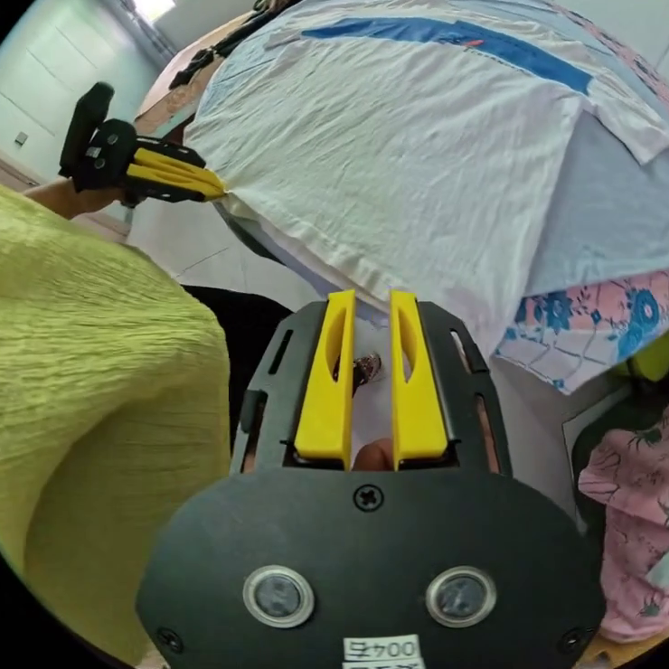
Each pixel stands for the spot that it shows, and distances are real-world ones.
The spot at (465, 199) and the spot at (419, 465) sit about 241 millimeters from each other.
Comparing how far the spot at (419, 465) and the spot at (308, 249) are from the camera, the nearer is the spot at (419, 465).
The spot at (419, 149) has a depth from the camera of 219 millimeters.
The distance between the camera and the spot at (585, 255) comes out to 159 millimeters.
